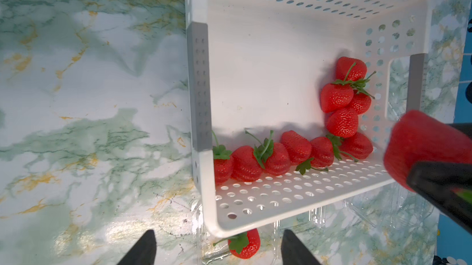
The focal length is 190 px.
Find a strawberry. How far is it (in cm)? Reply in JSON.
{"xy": [296, 144], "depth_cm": 24.1}
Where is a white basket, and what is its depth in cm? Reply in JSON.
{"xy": [275, 39], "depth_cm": 24.6}
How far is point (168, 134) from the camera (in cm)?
20.7
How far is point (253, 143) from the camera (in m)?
0.247
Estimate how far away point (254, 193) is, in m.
0.200
